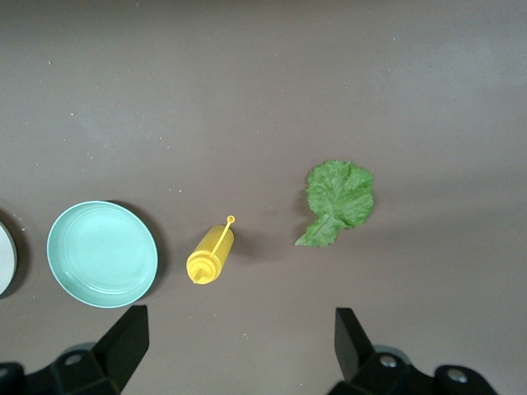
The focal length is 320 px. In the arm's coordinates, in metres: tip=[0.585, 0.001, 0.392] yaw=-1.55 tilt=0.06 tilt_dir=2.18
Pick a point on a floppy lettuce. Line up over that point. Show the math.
Floppy lettuce: at (337, 200)
Where the gripper would land: (268, 199)
Error right in the image ≈ 0.117 m
Error up in the image ≈ 0.000 m
Image right, in the arm's axes = (cos(yaw), sin(yaw)) = (cos(-1.55), sin(-1.55)) = (0.021, -1.000)
Image up, in the arm's axes = (-sin(yaw), cos(yaw)) = (1.000, 0.021)
Move = error right × image right + error up × image up = 0.117 × (0.021, -1.000) + 0.000 × (1.000, 0.021) = (0.002, -0.117) m
Goal = tip + move = (0.585, 0.001) + (0.002, -0.117) = (0.587, -0.116) m
Distance to move = √(0.002² + (-0.117)²) = 0.117 m
Already lined up (within 0.02 m)? 0.117 ≥ 0.02, so no
